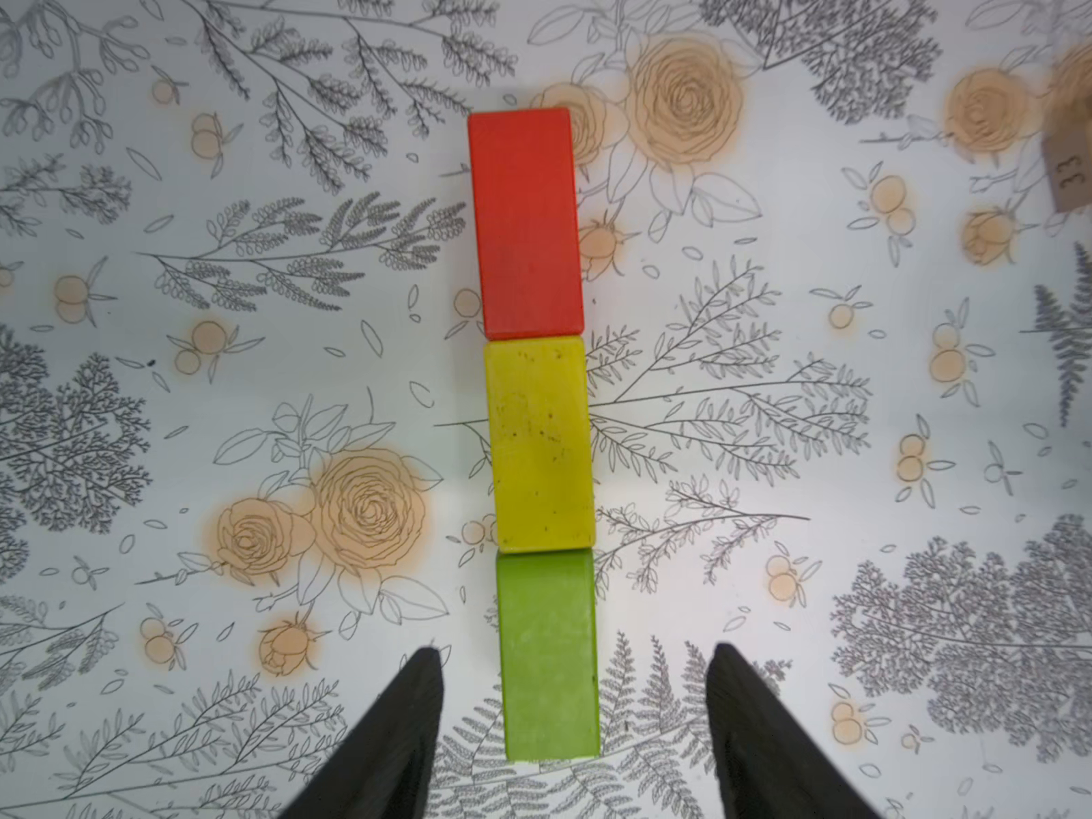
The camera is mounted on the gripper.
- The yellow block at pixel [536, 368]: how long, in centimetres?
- 5.9 centimetres
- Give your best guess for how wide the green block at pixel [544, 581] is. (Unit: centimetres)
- 2.9 centimetres
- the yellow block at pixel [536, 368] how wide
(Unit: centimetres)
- 2.9 centimetres
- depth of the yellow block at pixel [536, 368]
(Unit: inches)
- 5.3 inches
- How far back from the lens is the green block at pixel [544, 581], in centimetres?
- 13.8 centimetres
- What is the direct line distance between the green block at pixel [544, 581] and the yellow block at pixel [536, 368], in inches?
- 2.4 inches
